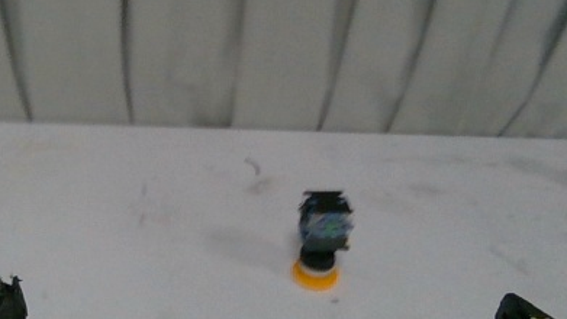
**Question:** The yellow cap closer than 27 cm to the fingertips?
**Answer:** nope

